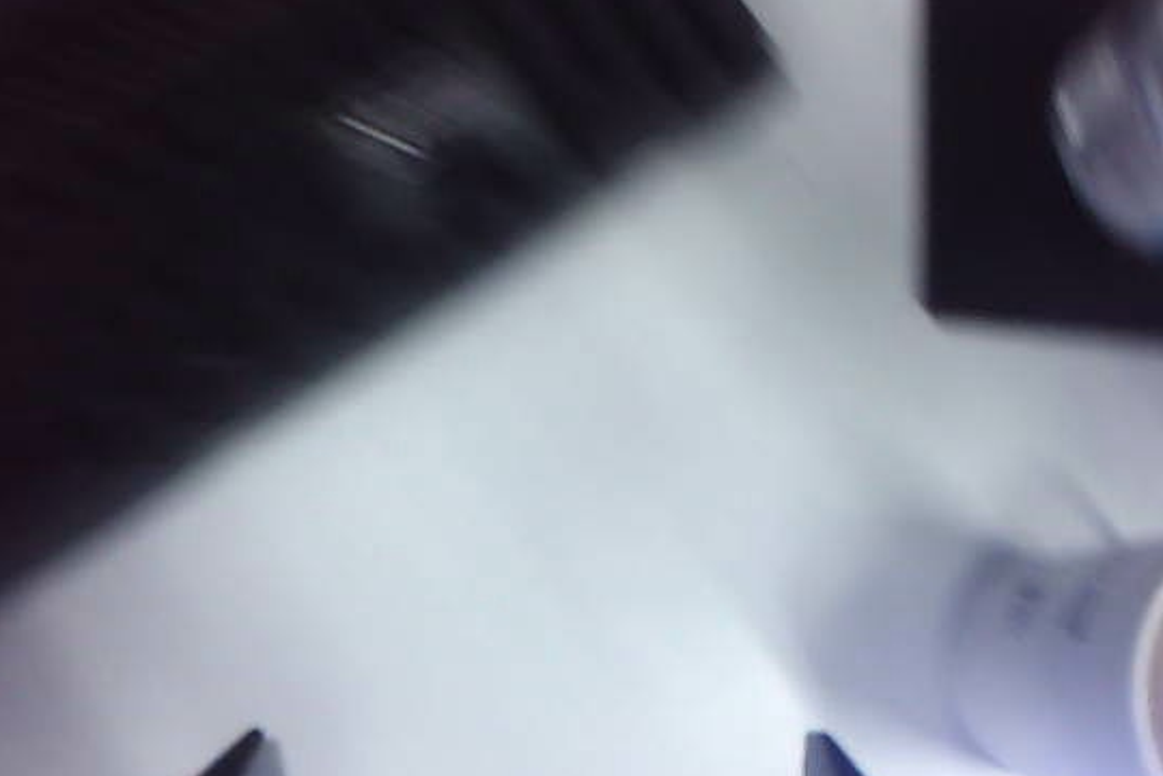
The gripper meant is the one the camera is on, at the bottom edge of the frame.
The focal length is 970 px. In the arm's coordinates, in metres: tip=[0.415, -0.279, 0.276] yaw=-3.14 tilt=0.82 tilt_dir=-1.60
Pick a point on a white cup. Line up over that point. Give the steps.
White cup: pixel (1133, 675)
Where the gripper would land: (568, 693)
Offset right in the image: about 0.128 m
Offset up in the image: about 0.009 m
Image right, in the arm's axes = (cos(yaw), sin(yaw)) = (cos(-3.14), sin(-3.14)) = (-1.000, -0.002)
Image up, in the arm's axes = (-sin(yaw), cos(yaw)) = (0.002, -1.000)
Move = offset right * image right + offset up * image up = 0.128 * (-1.000, -0.002) + 0.009 * (0.002, -1.000) = (-0.128, -0.009) m
New position = tip + move = (0.415, -0.279) + (-0.128, -0.009) = (0.287, -0.288) m
Length of the move = sqrt((-0.128)^2 + (-0.009)^2) = 0.128 m
Lined up before moving (within 0.02 m)? 0.128 >= 0.02, so no
